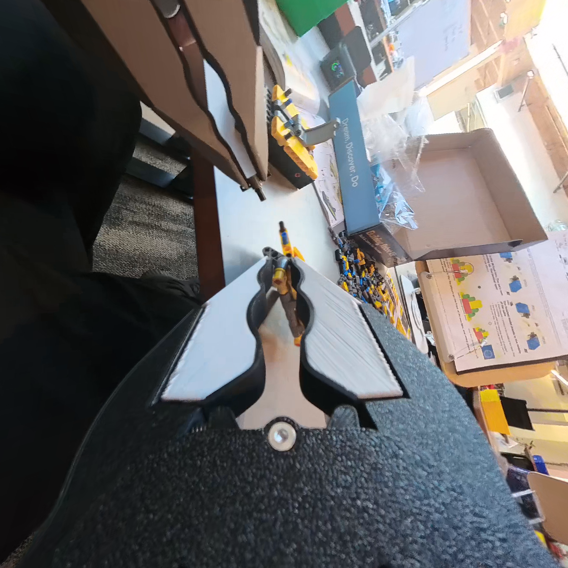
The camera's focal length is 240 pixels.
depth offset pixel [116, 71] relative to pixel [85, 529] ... 0.073 m
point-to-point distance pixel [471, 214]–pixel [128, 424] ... 0.727 m
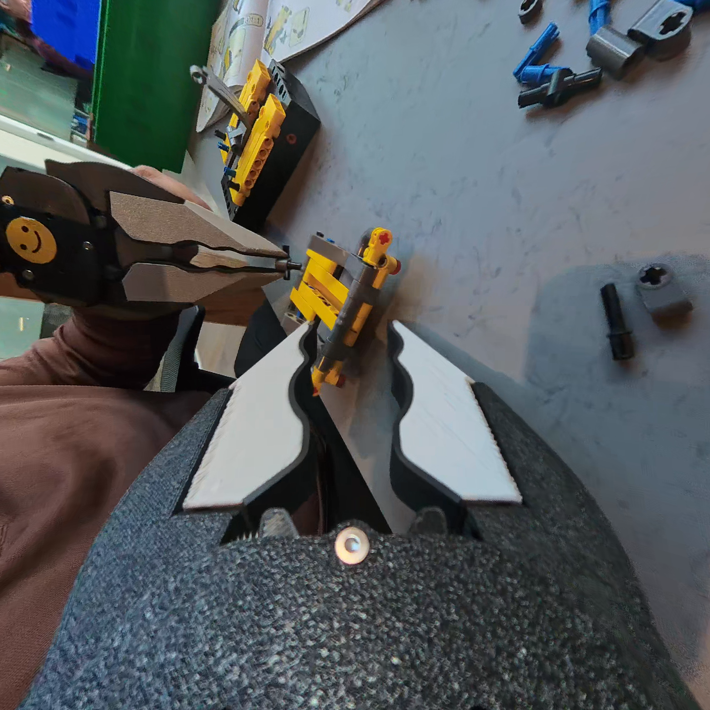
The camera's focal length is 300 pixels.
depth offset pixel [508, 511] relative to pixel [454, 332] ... -0.069 m
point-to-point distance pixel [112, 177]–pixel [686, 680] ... 0.306 m
